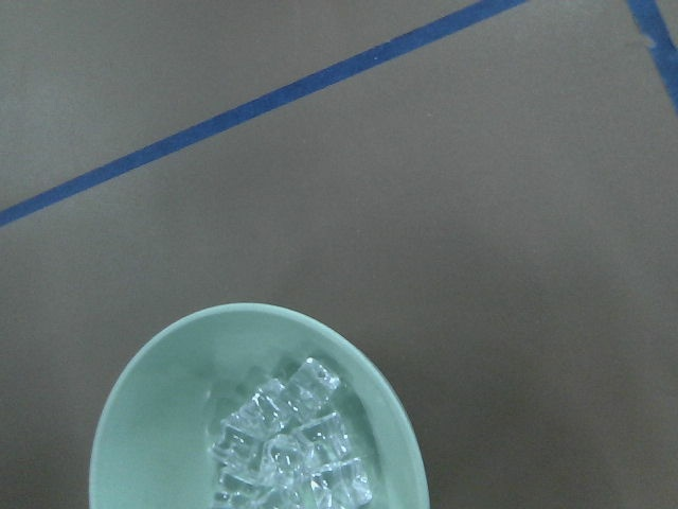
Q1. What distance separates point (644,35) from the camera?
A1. 20.9 cm

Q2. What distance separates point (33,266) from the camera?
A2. 29.8 cm

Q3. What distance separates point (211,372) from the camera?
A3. 22.2 cm

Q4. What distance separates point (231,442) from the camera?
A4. 22.5 cm

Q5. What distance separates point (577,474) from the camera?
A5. 19.7 cm

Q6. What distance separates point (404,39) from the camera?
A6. 24.2 cm

